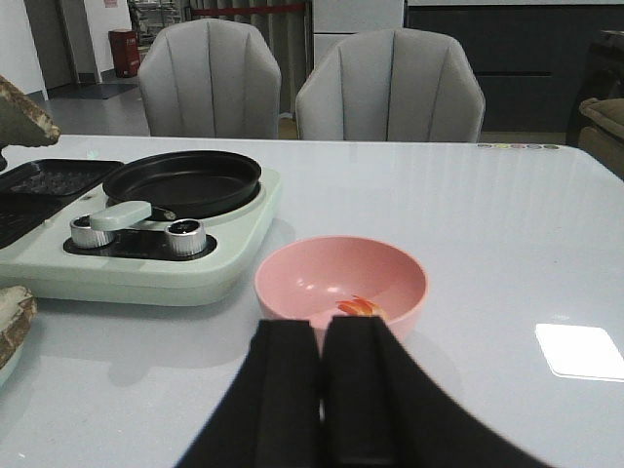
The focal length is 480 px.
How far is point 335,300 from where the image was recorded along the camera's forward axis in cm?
41.5

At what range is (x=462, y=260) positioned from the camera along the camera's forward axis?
1.643 feet

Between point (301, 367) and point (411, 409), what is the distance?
2.4 cm

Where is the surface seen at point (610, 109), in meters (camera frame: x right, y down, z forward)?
(0.872, -0.327, 1.400)

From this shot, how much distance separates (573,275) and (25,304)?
48.3 cm

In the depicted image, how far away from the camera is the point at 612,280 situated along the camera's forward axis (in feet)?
1.522

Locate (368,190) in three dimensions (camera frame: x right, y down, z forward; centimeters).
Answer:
(8.3, -4.6, 68.0)

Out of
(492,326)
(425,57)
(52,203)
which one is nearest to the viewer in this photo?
(492,326)

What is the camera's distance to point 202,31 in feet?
5.642

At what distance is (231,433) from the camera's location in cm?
7.5

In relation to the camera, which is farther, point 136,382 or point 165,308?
point 165,308

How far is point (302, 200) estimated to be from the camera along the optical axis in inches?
25.75

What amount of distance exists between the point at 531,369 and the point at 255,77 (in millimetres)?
1499

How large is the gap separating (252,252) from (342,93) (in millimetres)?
950

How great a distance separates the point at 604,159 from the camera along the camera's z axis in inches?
55.58

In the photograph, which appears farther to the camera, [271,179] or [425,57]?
[425,57]

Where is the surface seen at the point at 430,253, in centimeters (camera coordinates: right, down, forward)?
(13.0, 3.4, 51.7)

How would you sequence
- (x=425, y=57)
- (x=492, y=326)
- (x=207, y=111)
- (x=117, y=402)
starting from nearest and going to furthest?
(x=117, y=402)
(x=492, y=326)
(x=425, y=57)
(x=207, y=111)

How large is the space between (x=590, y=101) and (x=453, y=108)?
2.022 feet

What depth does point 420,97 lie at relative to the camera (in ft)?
4.129

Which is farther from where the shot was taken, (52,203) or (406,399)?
(52,203)

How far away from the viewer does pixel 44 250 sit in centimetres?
40.8

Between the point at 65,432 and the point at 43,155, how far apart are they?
0.662 meters
